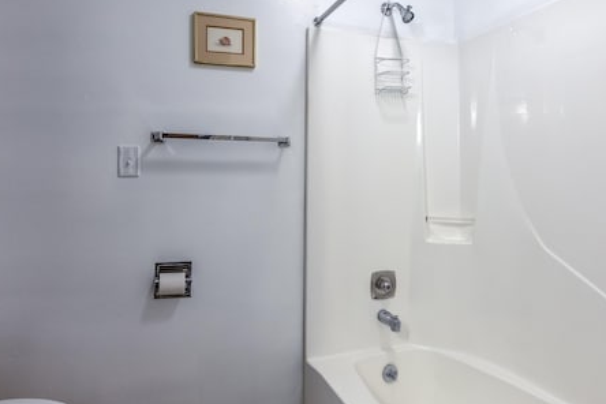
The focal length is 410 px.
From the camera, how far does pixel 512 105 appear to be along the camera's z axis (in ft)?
5.93

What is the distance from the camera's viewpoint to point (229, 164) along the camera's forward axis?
6.04 feet

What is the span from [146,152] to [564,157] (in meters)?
1.67

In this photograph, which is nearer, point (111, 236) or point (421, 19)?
point (111, 236)

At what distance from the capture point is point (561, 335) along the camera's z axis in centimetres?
162

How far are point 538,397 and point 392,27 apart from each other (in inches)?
68.6

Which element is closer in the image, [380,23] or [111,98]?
[111,98]

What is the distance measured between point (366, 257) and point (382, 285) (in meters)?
0.17

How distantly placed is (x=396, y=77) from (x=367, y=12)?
0.35m

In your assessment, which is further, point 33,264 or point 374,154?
point 374,154

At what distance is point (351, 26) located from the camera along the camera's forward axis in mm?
1989

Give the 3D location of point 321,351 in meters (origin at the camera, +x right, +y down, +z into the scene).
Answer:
(0.08, 0.71, 2.01)

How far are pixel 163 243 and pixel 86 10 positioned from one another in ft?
3.32

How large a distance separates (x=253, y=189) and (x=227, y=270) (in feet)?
1.27

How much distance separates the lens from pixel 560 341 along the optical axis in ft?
5.33

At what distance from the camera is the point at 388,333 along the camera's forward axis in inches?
83.5

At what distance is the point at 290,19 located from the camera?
189 centimetres

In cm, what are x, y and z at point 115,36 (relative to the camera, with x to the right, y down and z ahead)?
(-78, -69, 164)

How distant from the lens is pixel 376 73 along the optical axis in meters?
2.03

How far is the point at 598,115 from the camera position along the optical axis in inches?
57.7

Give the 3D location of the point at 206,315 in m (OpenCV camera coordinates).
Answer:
(-0.43, 0.50, 1.86)
